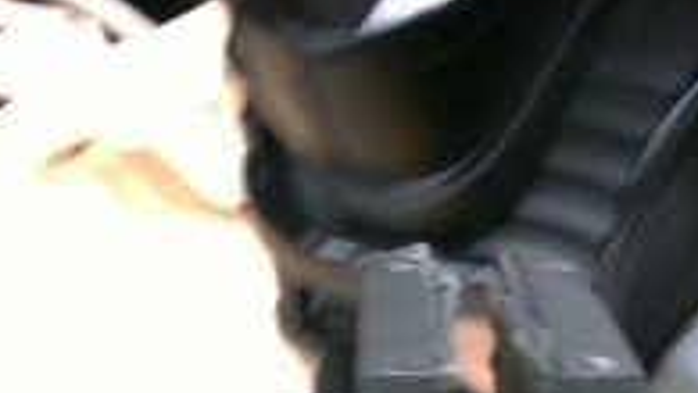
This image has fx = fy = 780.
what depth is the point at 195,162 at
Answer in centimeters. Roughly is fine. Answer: 42 cm.
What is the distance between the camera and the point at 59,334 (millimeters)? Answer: 373 mm.
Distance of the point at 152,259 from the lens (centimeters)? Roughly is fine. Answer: 40 cm.
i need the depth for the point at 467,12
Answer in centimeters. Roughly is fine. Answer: 19 cm.
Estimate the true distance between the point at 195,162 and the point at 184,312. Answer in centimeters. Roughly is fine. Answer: 8 cm.
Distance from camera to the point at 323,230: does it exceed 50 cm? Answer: Nope.
